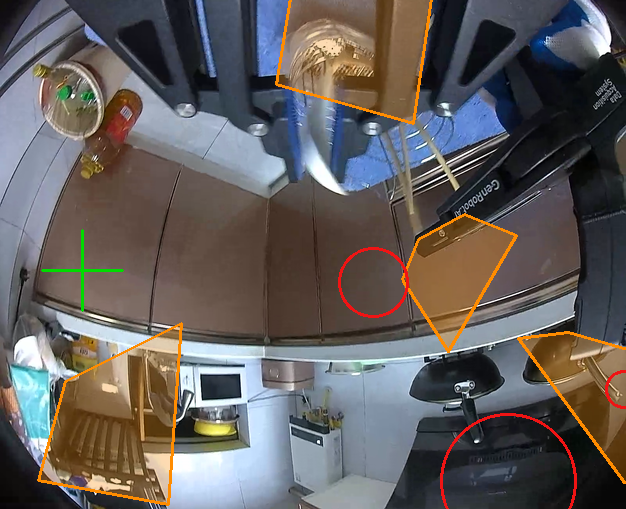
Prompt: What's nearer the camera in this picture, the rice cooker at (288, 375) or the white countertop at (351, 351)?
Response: The white countertop.

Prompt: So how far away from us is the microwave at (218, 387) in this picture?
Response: Approx. 106.6 cm.

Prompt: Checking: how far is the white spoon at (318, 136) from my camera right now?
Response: Approx. 12.2 cm.

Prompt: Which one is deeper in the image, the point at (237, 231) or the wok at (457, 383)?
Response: The point at (237, 231).

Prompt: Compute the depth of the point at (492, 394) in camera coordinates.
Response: Approx. 61.2 cm.

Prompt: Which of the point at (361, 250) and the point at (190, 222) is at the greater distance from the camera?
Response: The point at (190, 222).

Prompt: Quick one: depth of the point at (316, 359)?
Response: Approx. 63.8 cm.

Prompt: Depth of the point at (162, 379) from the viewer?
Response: Approx. 84.1 cm.

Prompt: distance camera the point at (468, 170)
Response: Approx. 46.0 cm.

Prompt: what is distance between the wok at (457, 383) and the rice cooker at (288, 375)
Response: Approx. 87.0 cm.

